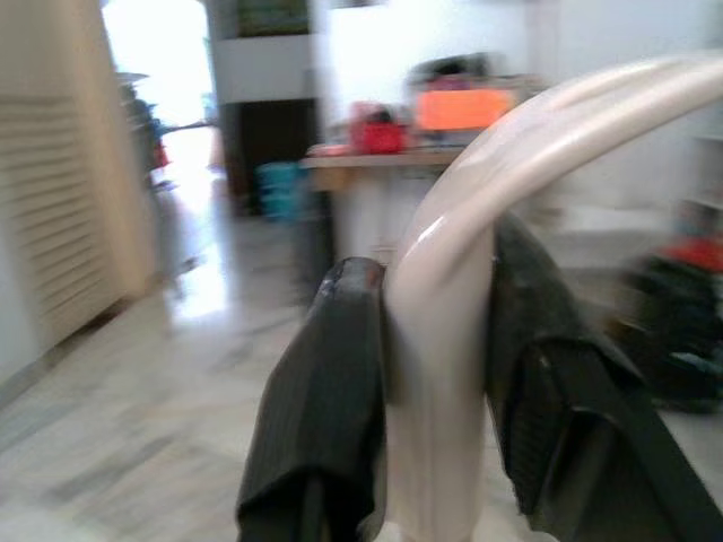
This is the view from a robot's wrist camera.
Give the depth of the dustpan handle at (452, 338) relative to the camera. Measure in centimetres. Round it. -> Around 7 centimetres.
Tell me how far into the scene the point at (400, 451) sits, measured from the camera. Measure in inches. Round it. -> Around 4 inches.
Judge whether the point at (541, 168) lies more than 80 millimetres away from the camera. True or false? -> False.
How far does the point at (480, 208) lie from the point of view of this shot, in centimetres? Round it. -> Around 6 centimetres.
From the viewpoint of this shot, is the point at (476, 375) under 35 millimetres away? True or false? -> False.
